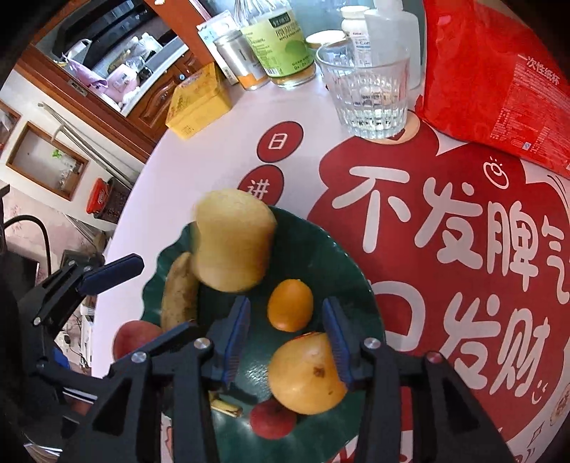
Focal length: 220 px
Prompt: Say whether the spot at pixel (171, 289) is located less than 40 centimetres from the camera that shot this. (Y/N)
Response: Y

Prompt: what's the gap in depth from the small orange at (290, 305) to the spot at pixel (327, 192)
Answer in centimetres. Roughly is fine. Spell it out.
Response: five centimetres

Prompt: Tell me the distance between the camera and the spot at pixel (382, 105). Answer in centimetres. Roughly is fine. Spell it out.
Response: fifteen centimetres

Prompt: Please tell me whether the spot at pixel (224, 312) or the spot at pixel (286, 375) is farther from the camera.
Response: the spot at pixel (224, 312)

Prompt: What is the depth value of the spot at pixel (444, 178)? Answer in centimetres. Roughly is fine. Spell it out.
Response: fifteen centimetres

Prompt: How far does the larger orange at (306, 374) lie from the point of view of this shot? Answer in centimetres. Roughly is fine. Spell it out.
Response: ten centimetres

